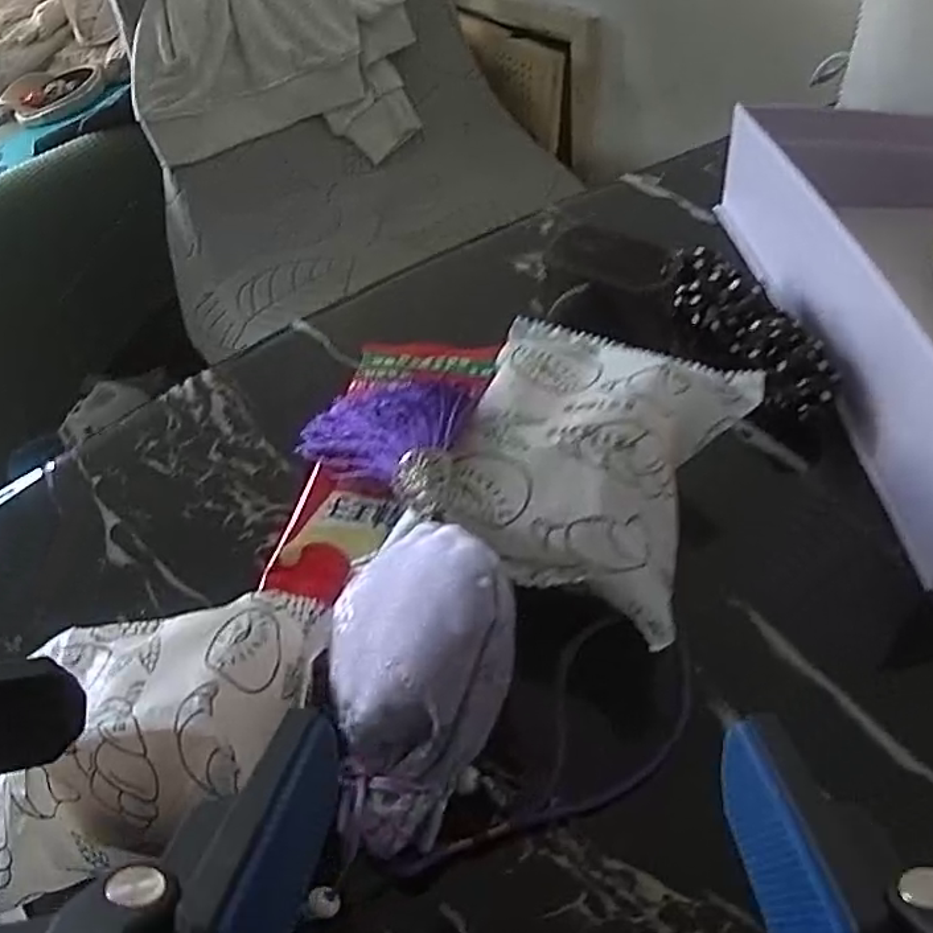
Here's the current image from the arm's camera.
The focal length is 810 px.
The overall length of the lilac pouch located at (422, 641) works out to 3.1in.
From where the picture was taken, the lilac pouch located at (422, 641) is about 6.7in away.
